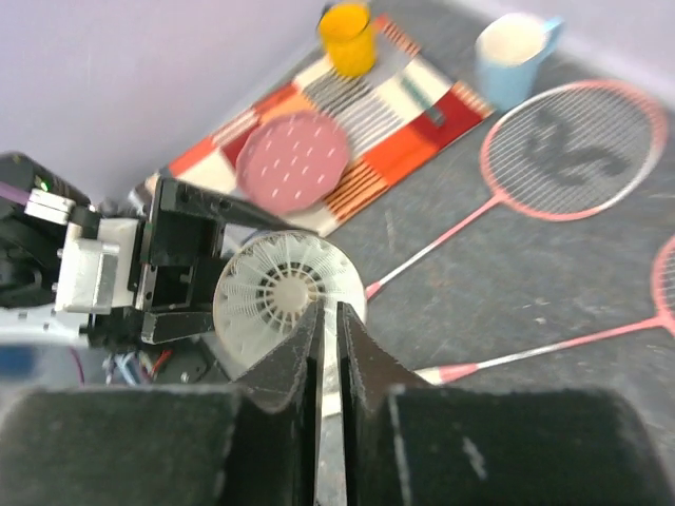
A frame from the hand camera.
Is the distance from the camera to pixel (396, 194) smaller than the distance from the camera to pixel (88, 231)? Answer: No.
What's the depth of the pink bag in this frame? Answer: No pink bag in view.
What's the distance to pixel (614, 172) from the camera position? Answer: About 545 mm.
Work out how far the white shuttlecock is from the camera's viewpoint. Answer: About 185 mm.
